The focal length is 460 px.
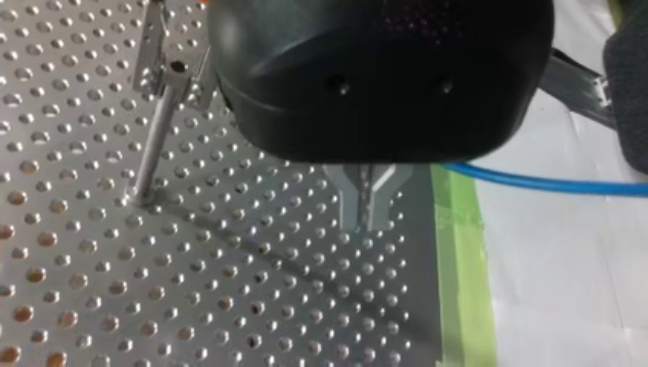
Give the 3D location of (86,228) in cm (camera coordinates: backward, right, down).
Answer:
(-26.1, -13.6, 1.7)

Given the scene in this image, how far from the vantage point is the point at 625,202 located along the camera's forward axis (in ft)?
1.760

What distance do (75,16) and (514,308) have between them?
15.56 inches

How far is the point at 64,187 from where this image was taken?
265 mm

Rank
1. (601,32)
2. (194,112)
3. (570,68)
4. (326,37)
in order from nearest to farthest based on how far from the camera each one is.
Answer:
(326,37) → (194,112) → (570,68) → (601,32)

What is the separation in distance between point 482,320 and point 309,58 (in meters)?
0.337

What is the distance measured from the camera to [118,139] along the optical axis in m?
0.290

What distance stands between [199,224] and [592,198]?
42.6 centimetres

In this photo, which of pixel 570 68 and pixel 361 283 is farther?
pixel 570 68

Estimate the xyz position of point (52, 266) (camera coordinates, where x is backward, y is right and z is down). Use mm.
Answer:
(-246, -146, 36)

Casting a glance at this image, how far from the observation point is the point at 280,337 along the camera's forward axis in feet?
0.939

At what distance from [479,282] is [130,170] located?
27.6cm

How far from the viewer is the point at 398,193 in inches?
14.93

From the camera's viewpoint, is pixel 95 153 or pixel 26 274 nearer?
pixel 26 274

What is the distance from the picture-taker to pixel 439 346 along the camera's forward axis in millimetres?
337

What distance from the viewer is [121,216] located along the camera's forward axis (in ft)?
0.894

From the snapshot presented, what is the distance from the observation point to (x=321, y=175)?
1.157ft

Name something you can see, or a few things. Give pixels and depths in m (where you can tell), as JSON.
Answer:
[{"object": "metal fork clip", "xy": [152, 49], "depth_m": 0.174}, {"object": "upright post", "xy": [156, 141], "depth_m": 0.228}, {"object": "blue cable", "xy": [550, 184]}]
